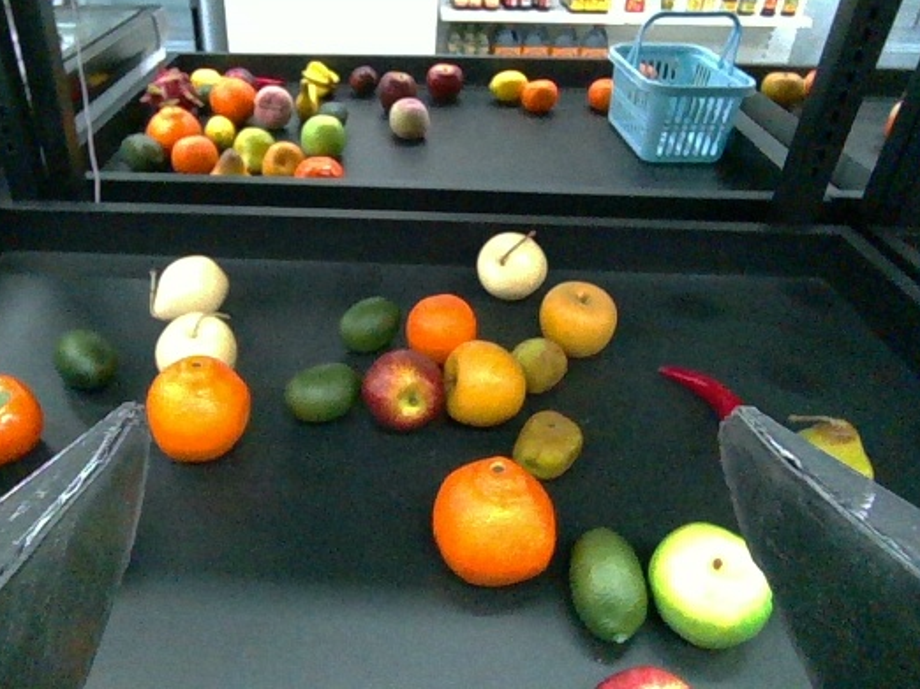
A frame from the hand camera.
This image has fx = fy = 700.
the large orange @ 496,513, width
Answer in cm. 9.5 cm
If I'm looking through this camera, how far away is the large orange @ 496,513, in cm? 53.2 cm
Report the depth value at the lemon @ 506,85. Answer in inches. 61.8 in
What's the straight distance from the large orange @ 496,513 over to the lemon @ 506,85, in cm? 122.0 cm
